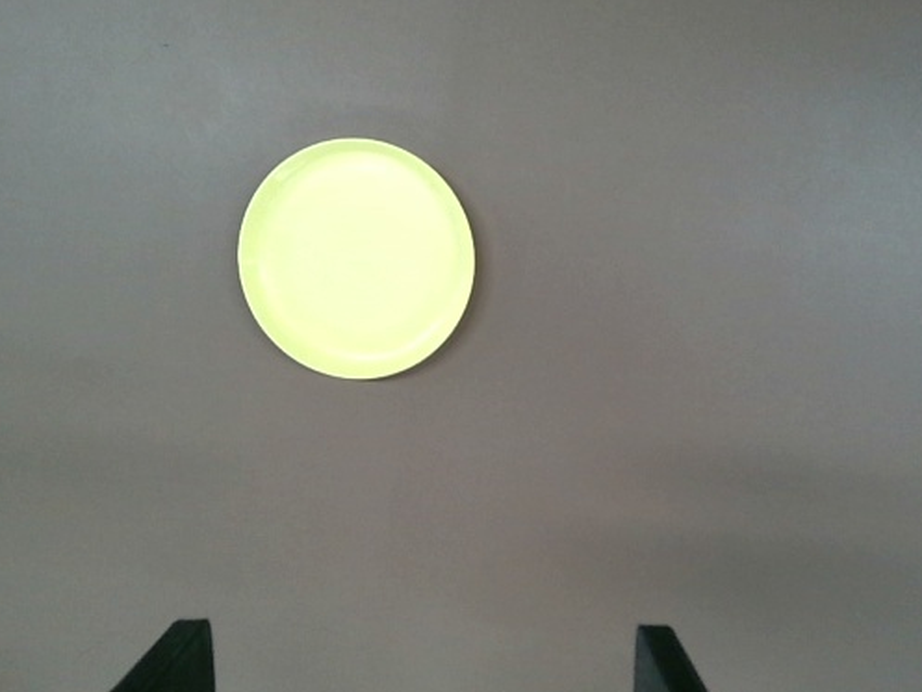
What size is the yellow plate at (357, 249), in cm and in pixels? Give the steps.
Real size ≈ 18.5 cm
Edges: (356, 140), (356, 377)
Size in pixels = 377 - 140 = 237 px
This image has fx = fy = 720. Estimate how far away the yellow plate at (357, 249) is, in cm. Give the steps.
Depth = focal length × real size / size in pixels = 720 × 18.5 / 237 = 56.2 cm
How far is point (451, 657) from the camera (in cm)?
62.2
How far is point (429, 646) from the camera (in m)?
0.621
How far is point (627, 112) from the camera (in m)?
0.546
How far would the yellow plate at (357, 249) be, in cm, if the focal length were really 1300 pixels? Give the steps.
Depth = focal length × real size / size in pixels = 1300 × 18.5 / 237 = 101.5 cm
